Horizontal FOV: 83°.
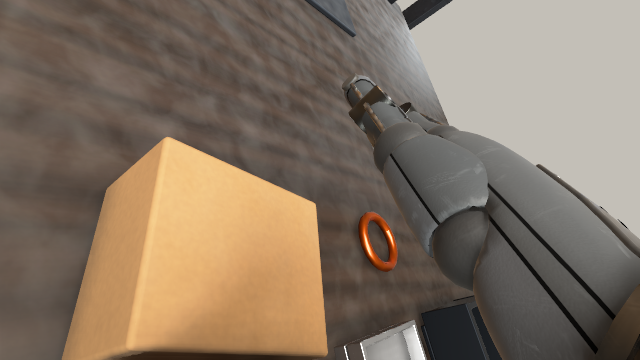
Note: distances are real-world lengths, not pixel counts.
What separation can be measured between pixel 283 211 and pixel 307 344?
108 mm

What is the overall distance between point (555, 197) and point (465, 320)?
585 millimetres

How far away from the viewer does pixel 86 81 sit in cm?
33.5

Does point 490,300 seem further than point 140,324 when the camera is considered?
No

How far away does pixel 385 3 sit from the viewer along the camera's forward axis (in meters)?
1.458

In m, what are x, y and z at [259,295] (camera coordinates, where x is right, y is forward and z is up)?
(-0.043, 0.261, -0.083)

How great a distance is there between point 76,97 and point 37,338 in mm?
199

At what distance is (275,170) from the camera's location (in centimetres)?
49.4

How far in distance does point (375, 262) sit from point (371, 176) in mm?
197

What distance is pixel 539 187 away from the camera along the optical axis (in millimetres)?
75

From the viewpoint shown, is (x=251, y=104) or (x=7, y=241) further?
(x=251, y=104)

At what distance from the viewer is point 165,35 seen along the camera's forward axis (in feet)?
1.435

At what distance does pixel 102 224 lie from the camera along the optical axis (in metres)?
0.280

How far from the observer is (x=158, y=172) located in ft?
0.791

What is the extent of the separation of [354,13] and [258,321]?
1.024m

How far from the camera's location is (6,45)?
29.5cm

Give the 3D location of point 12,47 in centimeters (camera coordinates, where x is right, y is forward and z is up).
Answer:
(-25.2, 29.7, 10.9)

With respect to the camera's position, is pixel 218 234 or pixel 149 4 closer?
pixel 218 234

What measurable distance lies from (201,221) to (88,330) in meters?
0.093

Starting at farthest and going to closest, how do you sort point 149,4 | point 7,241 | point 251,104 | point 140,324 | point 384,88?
point 384,88
point 251,104
point 149,4
point 7,241
point 140,324

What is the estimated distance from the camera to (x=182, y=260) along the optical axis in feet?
0.742

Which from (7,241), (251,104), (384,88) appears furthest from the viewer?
(384,88)

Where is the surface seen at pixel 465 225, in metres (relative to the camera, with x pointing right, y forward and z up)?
(0.031, 0.076, -0.010)
